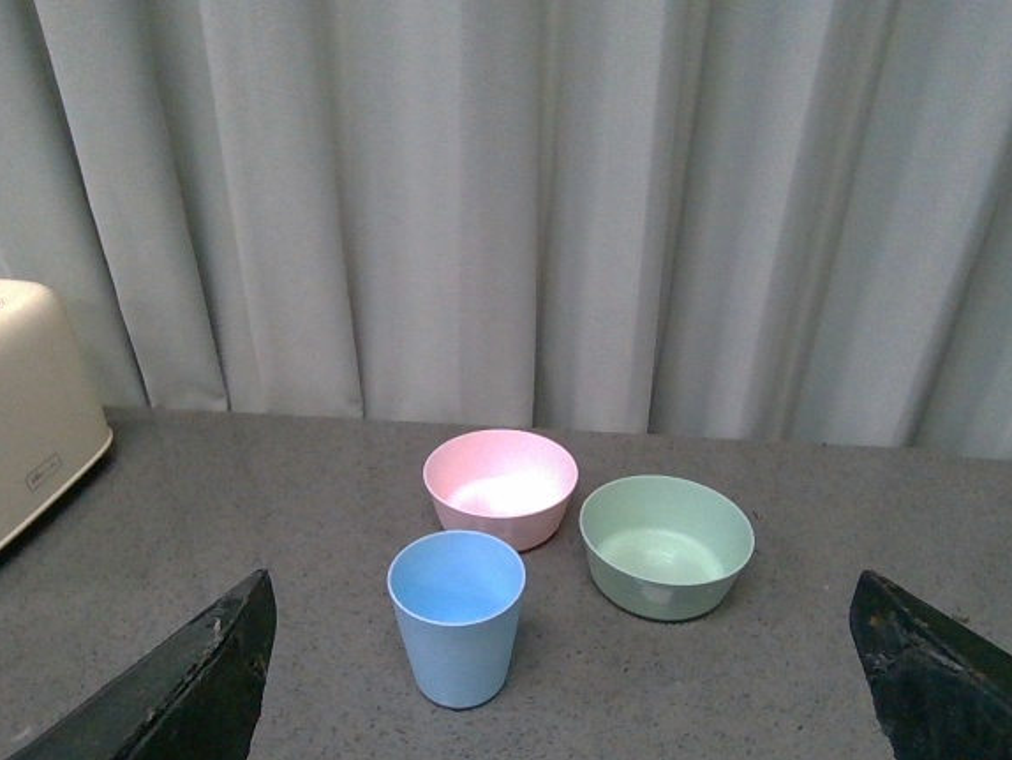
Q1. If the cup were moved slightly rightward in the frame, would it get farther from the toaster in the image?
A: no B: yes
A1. B: yes

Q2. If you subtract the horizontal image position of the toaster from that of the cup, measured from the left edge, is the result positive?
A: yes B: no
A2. A: yes

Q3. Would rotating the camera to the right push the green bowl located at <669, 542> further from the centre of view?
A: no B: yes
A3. A: no

